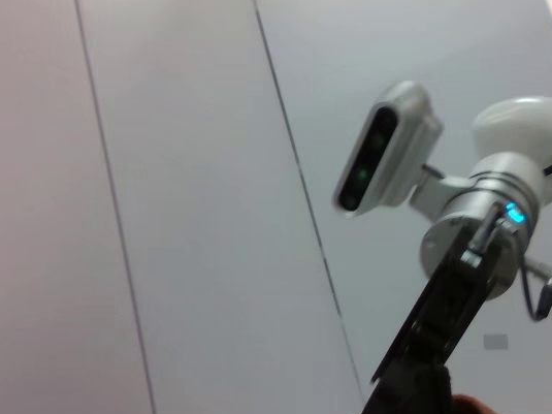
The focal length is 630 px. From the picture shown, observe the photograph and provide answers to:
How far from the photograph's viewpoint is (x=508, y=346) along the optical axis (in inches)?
34.34

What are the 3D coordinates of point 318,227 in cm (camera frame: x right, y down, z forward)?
(6.8, 3.3, 100.2)

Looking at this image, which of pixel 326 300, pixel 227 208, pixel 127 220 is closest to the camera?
pixel 127 220

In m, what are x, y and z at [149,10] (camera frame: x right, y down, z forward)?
(-0.162, -0.250, 0.809)

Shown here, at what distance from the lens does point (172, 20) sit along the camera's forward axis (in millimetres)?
852

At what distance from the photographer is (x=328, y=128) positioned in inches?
39.88

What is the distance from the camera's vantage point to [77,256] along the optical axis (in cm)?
57.0

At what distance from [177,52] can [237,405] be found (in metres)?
0.46

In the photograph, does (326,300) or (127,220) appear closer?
(127,220)

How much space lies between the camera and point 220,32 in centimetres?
96.0

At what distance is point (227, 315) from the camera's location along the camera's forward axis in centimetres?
73.5

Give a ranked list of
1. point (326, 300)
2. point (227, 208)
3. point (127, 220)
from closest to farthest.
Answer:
point (127, 220)
point (227, 208)
point (326, 300)

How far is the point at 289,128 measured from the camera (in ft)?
3.42

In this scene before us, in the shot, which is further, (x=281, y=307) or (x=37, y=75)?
(x=281, y=307)

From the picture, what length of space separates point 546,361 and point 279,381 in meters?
0.37

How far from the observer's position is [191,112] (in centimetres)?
81.5

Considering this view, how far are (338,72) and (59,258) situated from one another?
1.988 ft

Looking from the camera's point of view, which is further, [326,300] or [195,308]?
[326,300]

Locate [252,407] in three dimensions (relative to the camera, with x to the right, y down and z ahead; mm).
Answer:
(-27, 228, 714)

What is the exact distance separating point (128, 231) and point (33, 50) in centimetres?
19.6

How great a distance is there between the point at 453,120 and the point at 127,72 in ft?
1.56

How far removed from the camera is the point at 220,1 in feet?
3.26

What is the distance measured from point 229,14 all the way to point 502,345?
25.26 inches
